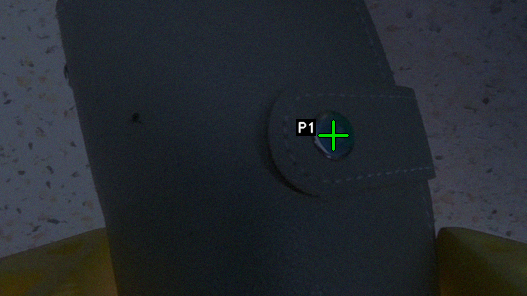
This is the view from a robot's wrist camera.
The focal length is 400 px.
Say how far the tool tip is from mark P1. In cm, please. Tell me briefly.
3.4 cm in a straight line.
